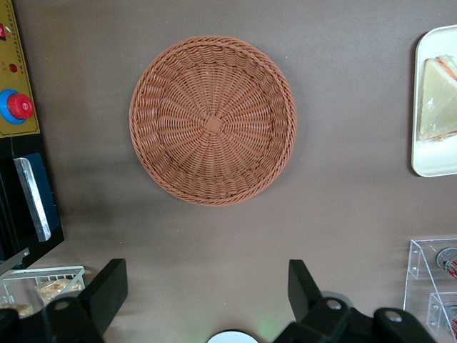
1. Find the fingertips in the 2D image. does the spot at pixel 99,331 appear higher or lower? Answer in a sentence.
The spot at pixel 99,331 is lower in the 2D image.
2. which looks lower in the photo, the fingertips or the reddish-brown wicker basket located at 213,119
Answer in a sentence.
The fingertips are lower in the photo.
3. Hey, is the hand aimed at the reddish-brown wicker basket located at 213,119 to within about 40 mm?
Nope
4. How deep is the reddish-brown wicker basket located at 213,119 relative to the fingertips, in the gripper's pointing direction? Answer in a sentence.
The fingertips would draw level with the reddish-brown wicker basket located at 213,119 after a forward move of 379 mm.
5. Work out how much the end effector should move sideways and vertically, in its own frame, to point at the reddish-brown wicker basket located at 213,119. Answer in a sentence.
In the gripper frame, pointing the fingers straight at the reddish-brown wicker basket located at 213,119 calls for a shift of 18 mm left and 95 mm up.
